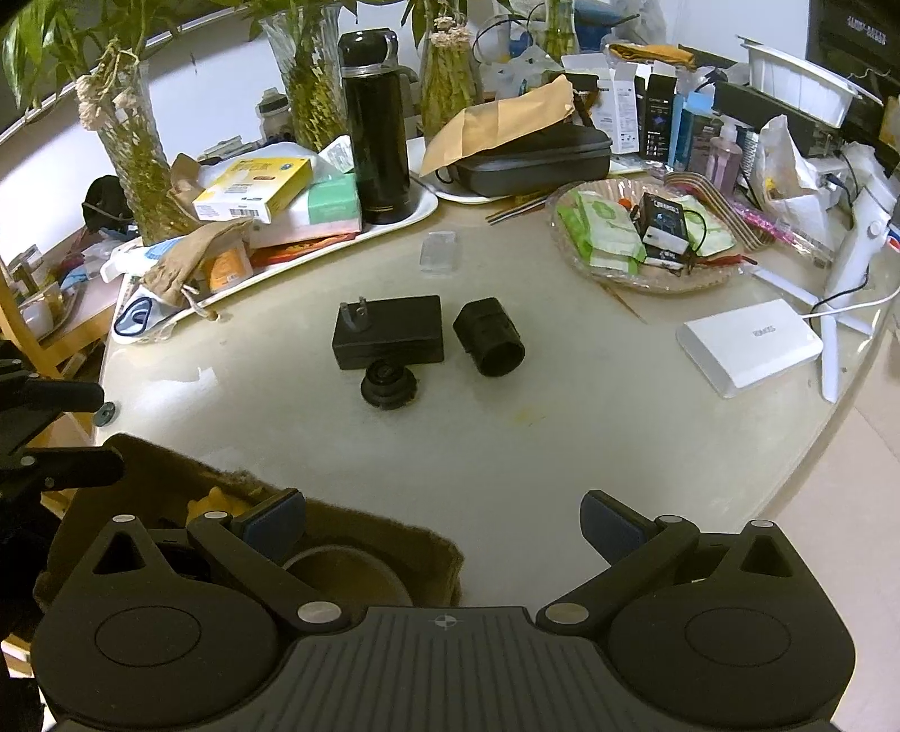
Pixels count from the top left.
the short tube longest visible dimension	61 mm
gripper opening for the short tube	40 mm
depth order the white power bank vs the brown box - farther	the white power bank
